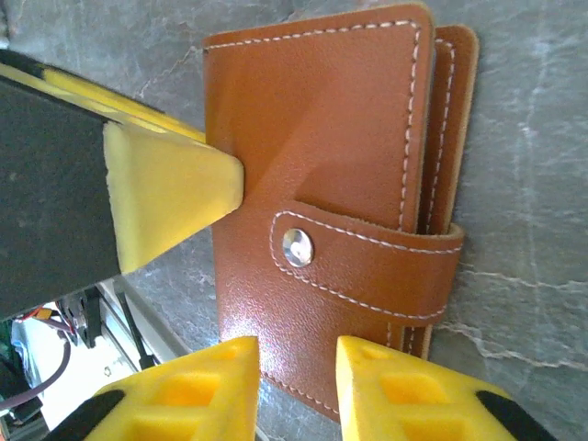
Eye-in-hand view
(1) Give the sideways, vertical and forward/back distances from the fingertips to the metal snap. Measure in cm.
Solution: 0.1 left; 2.5 up; 1.0 forward
